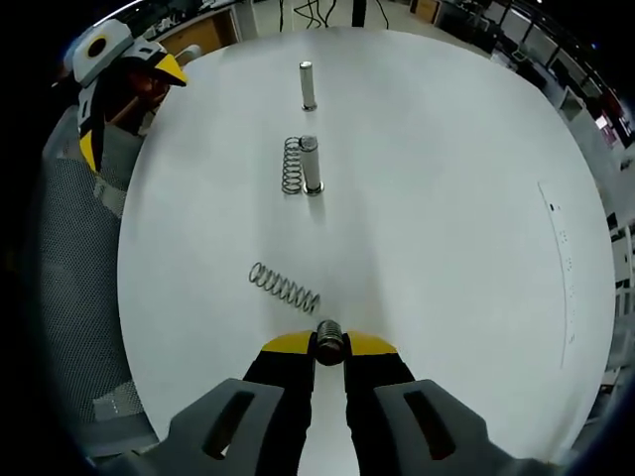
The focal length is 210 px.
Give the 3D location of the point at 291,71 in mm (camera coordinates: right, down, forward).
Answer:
(-48, -238, 218)

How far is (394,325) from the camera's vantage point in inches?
5.58

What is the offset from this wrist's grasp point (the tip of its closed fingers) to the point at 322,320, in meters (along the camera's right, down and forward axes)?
(-0.006, -0.006, 0.018)

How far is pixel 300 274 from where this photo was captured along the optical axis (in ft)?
0.499

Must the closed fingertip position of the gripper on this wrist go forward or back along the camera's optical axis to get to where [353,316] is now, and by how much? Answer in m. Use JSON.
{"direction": "forward", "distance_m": 0.019}

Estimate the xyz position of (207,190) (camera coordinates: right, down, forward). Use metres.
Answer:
(-0.111, -0.049, 0.172)

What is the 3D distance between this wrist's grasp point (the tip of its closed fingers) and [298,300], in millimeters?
38

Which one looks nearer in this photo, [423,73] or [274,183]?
[274,183]

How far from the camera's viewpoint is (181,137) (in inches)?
7.63

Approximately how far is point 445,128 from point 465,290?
18.0cm

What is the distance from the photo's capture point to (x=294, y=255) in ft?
0.511

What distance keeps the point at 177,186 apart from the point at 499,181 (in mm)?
356

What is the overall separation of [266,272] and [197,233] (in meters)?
0.075

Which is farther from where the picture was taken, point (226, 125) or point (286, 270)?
point (226, 125)

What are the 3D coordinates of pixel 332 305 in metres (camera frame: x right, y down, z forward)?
(0.005, 0.045, 0.146)

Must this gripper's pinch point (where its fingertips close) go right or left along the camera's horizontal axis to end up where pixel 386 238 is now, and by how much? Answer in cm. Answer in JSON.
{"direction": "right", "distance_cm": 4.3}

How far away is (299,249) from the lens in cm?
15.7

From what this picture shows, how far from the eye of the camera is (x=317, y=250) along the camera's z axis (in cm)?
15.6

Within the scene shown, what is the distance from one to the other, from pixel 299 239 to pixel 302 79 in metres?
0.151

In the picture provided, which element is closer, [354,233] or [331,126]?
[354,233]

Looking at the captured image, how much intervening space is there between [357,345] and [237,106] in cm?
27.1

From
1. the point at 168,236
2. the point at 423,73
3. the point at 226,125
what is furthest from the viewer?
the point at 423,73

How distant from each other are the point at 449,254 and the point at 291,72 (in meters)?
0.294

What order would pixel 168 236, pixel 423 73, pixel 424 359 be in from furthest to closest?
pixel 423 73 → pixel 168 236 → pixel 424 359

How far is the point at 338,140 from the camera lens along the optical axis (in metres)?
0.182

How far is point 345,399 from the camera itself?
128 millimetres

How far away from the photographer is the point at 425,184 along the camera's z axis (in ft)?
0.557
